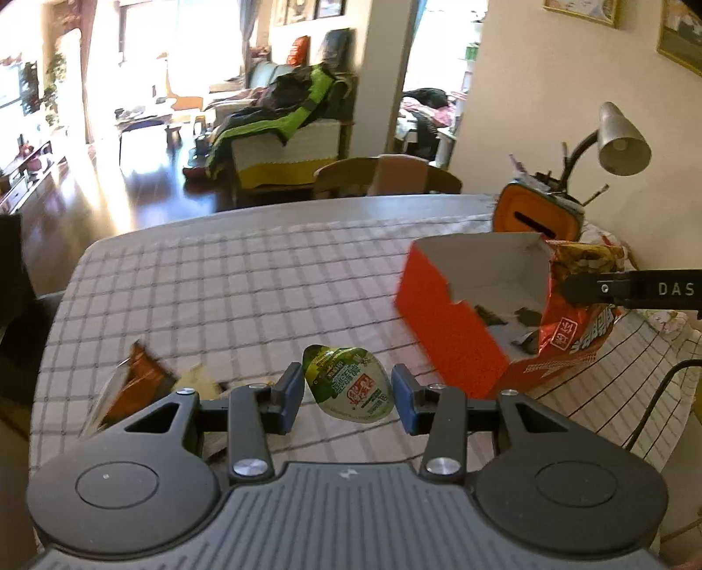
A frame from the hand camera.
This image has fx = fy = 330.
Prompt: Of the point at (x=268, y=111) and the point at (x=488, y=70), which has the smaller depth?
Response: the point at (x=488, y=70)

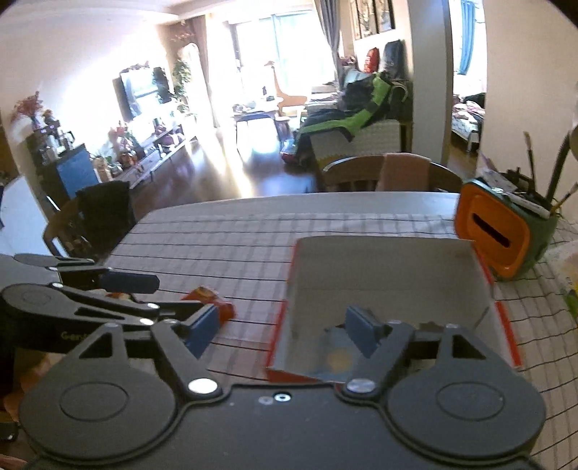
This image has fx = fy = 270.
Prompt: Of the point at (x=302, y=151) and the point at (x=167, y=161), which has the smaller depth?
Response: the point at (x=302, y=151)

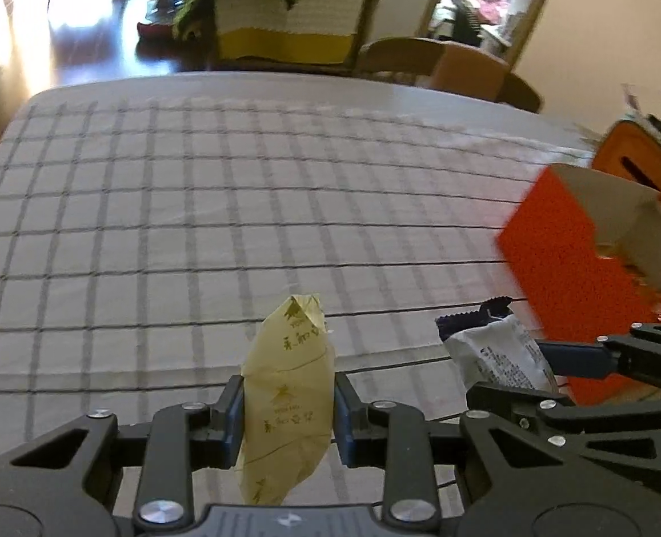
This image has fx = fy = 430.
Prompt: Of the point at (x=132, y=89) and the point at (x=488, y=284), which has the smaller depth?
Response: the point at (x=488, y=284)

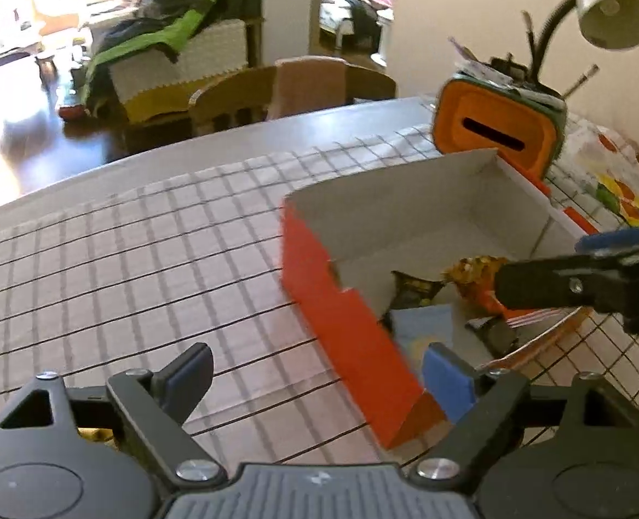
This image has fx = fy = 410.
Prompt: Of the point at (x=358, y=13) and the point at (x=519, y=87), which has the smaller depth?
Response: the point at (x=519, y=87)

